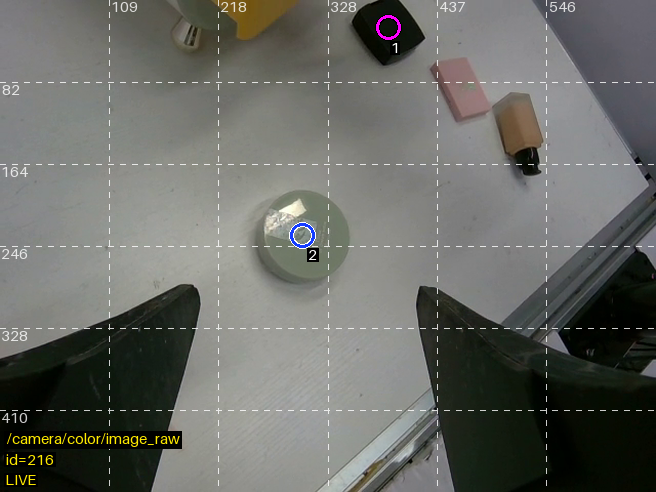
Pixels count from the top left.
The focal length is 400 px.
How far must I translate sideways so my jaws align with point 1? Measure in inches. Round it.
right by 3 in
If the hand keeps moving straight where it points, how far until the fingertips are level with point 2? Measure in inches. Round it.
5 in
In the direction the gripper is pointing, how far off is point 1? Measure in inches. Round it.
15 in
